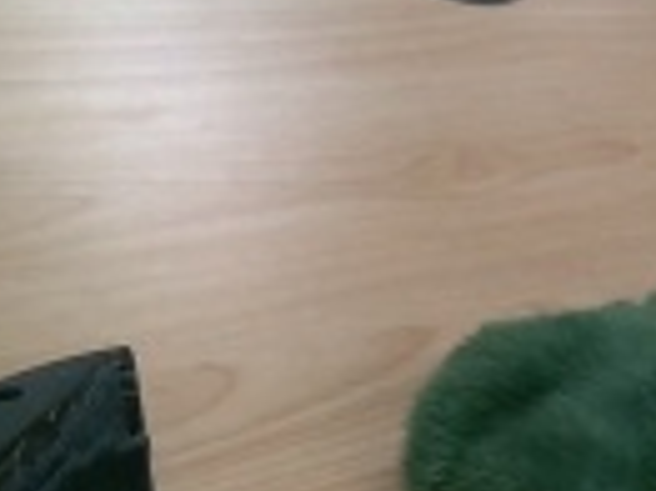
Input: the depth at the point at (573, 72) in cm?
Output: 37.1 cm.
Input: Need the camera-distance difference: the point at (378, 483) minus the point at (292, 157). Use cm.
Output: -7.9 cm.
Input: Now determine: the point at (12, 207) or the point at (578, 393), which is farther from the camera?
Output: The point at (12, 207).
